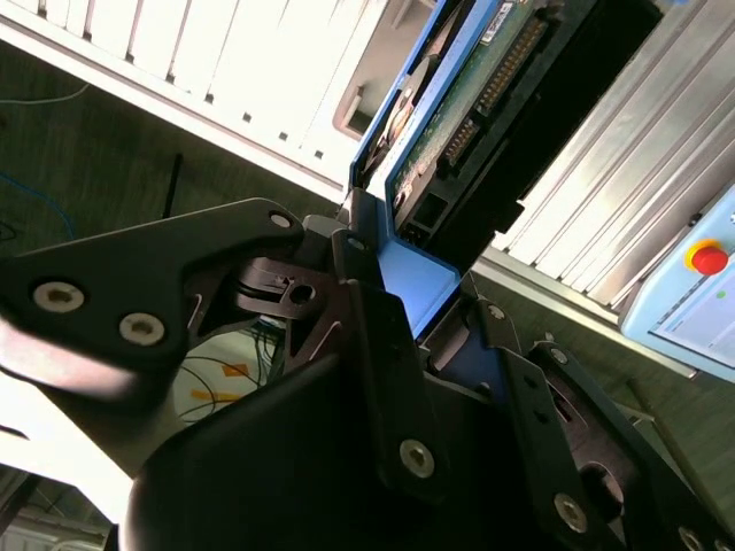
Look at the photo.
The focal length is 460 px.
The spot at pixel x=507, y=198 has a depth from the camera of 12 centimeters.
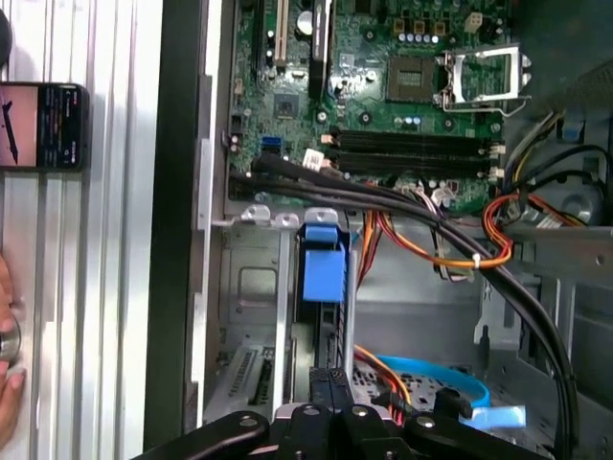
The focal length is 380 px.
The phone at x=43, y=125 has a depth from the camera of 34 centimeters.
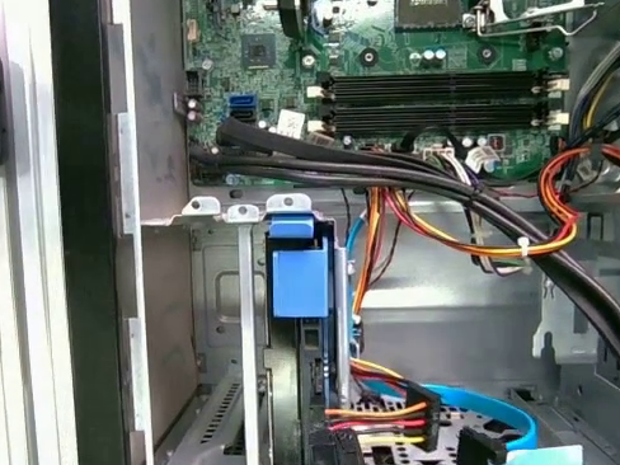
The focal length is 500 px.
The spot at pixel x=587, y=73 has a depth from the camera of 33 centimeters.
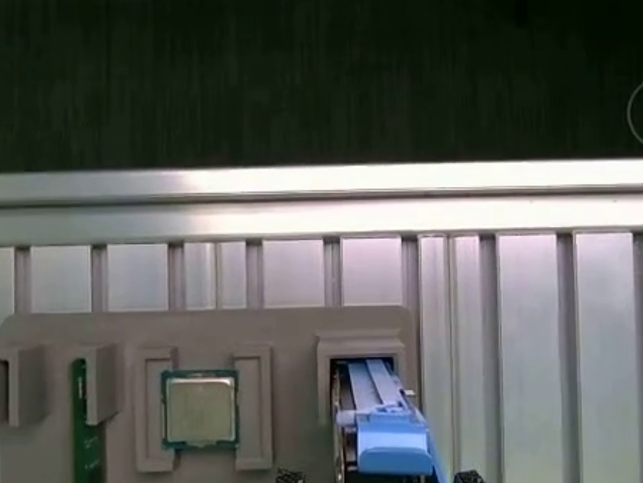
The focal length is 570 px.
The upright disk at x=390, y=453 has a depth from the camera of 12 centimeters.
